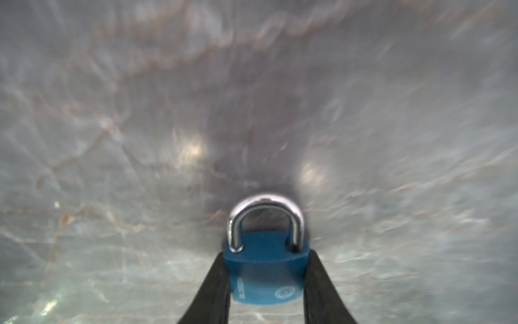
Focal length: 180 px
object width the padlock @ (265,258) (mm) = 37
